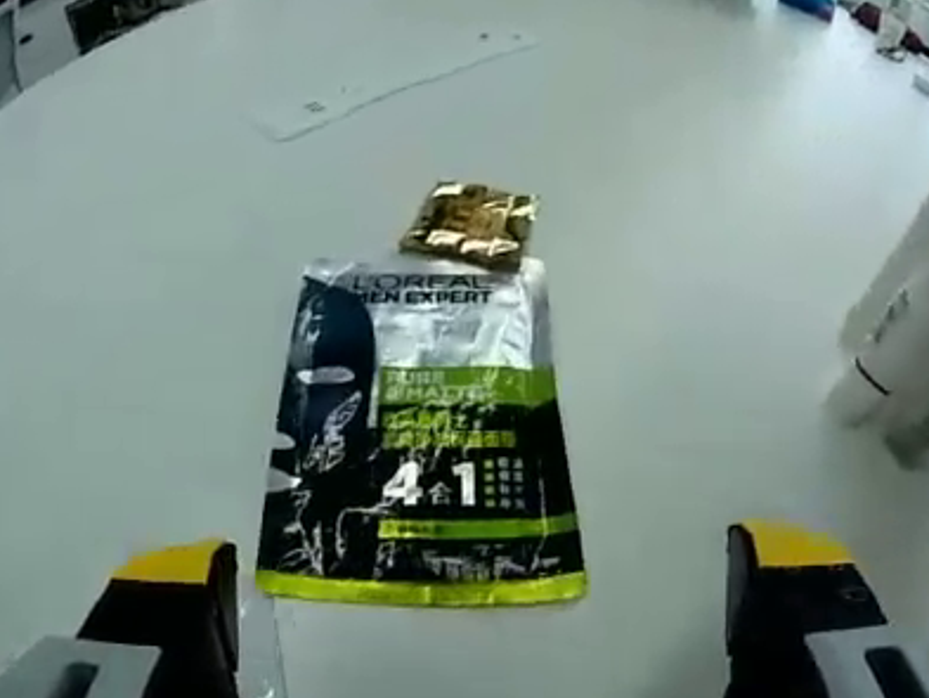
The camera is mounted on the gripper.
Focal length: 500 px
width of the small gold sachet in scene (meters)	0.06
nearer of the flat white strip and the white round table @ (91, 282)	white round table
the small gold sachet z distance from camera (meters)	0.27
